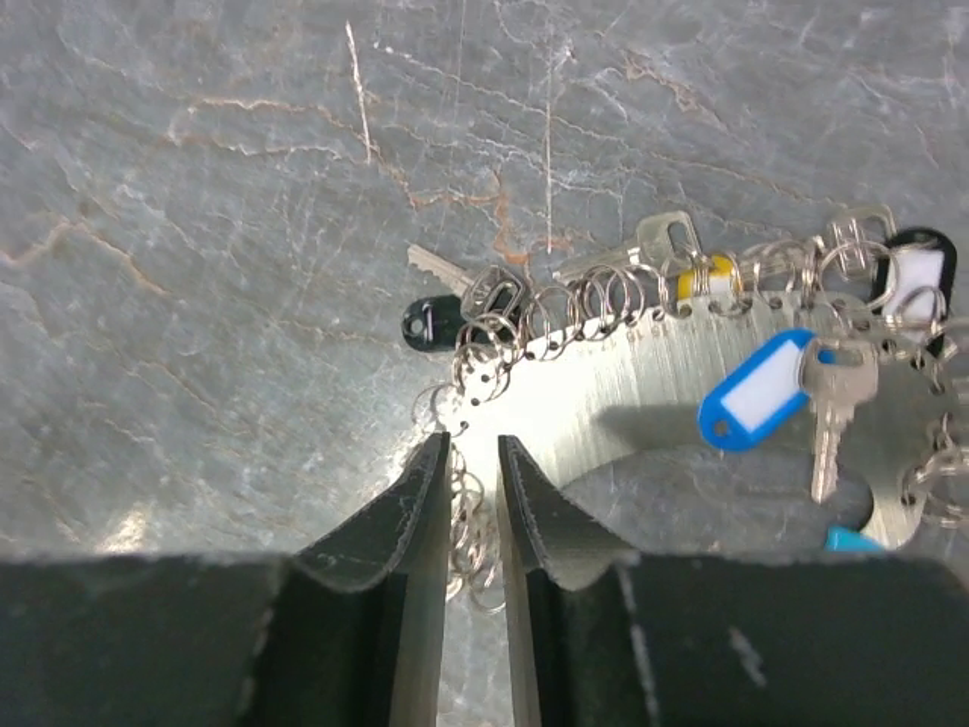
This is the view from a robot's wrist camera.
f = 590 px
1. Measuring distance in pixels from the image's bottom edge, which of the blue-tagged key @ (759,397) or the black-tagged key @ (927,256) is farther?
The black-tagged key.
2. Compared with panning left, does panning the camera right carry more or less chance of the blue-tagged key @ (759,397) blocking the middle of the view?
More.
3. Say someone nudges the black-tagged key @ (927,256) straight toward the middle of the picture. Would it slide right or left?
Left.
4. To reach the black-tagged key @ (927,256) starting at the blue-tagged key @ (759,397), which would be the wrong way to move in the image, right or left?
Left.
